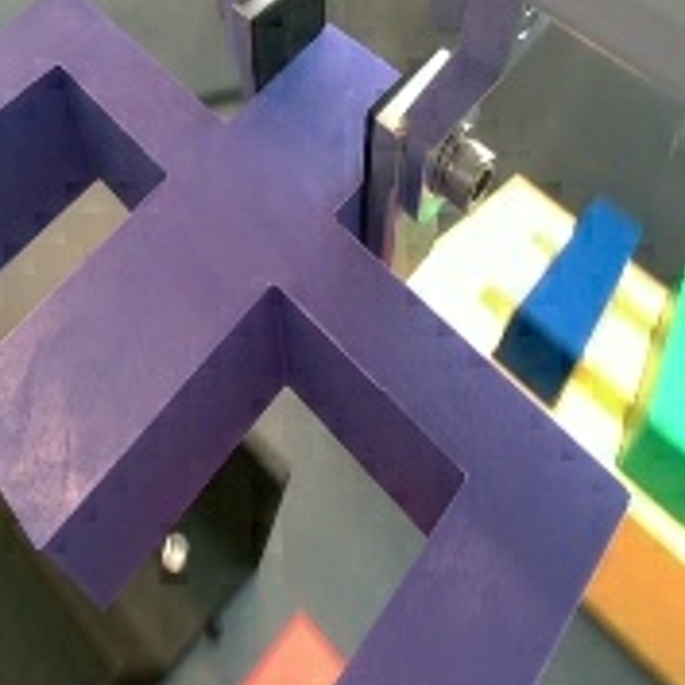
What's the camera-distance offset of point (x=644, y=559) beyond point (x=539, y=512)?
A. 3.9 inches B. 2.7 inches C. 5.6 inches D. 8.1 inches

D

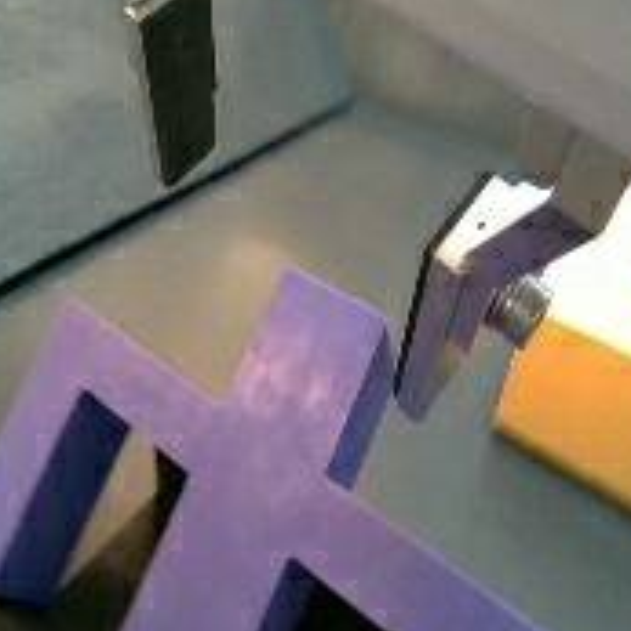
What's the camera-distance offset of point (x=614, y=392) beyond point (x=34, y=392)?
A. 7.5 inches B. 2.0 inches C. 3.1 inches D. 4.8 inches

C

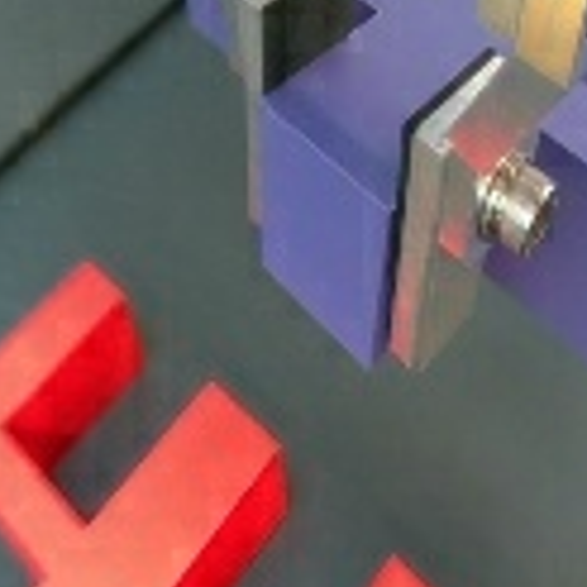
What's the camera-distance offset of point (x=317, y=532) beyond point (x=269, y=64)?
A. 5.9 inches B. 8.9 inches C. 3.9 inches D. 2.6 inches

C

